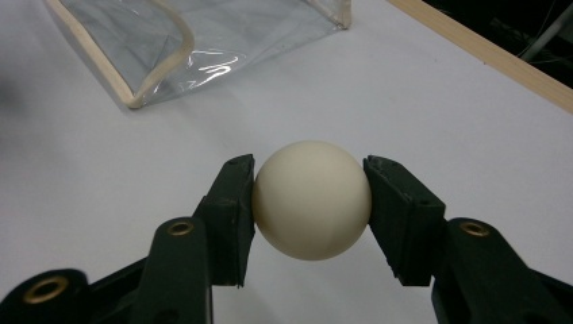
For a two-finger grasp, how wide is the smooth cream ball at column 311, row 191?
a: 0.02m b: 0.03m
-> b
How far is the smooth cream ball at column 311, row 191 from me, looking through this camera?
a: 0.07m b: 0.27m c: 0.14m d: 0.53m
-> a
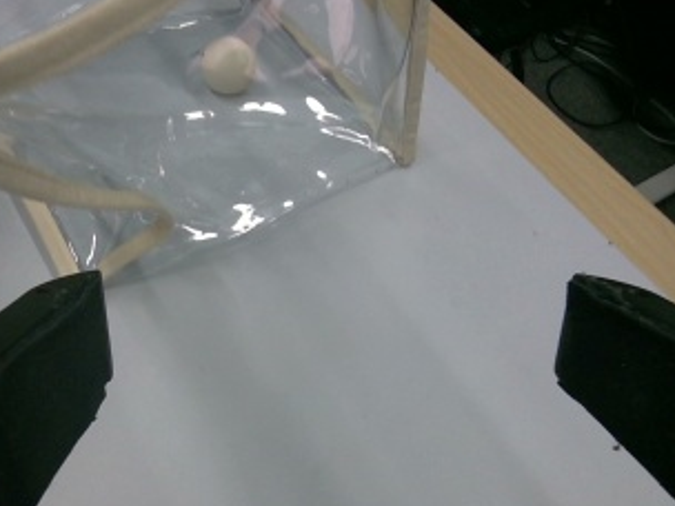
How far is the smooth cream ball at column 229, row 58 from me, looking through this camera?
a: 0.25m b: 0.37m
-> b
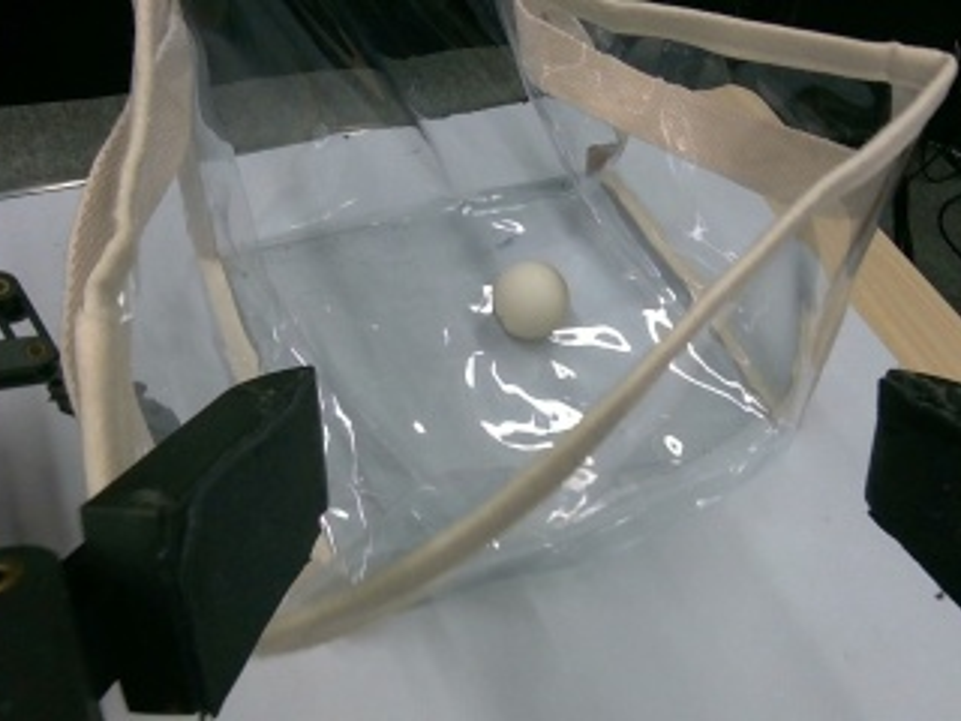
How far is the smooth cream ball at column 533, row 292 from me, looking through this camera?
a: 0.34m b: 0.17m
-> a
